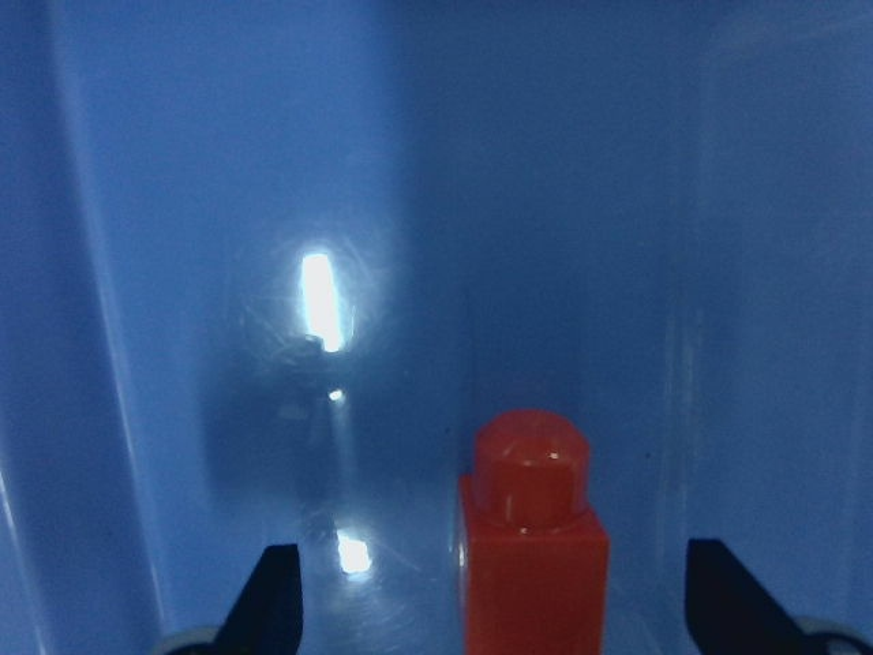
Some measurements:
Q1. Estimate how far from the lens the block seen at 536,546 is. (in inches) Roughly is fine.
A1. 5 inches

